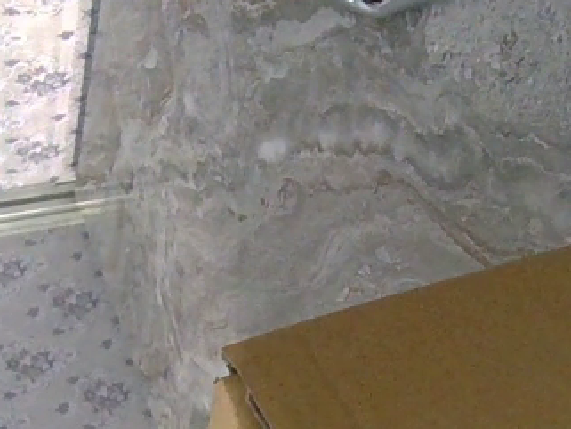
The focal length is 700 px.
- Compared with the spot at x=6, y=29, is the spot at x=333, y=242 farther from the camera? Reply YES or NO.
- NO
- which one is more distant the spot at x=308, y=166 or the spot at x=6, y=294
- Between the spot at x=6, y=294 and the spot at x=308, y=166, the one that lies farther from the camera is the spot at x=6, y=294.
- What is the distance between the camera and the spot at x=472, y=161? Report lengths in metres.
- From the lens, the spot at x=472, y=161 is about 0.25 meters away.
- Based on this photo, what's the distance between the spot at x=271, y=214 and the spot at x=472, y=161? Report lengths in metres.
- The distance from the spot at x=271, y=214 to the spot at x=472, y=161 is 0.16 meters.
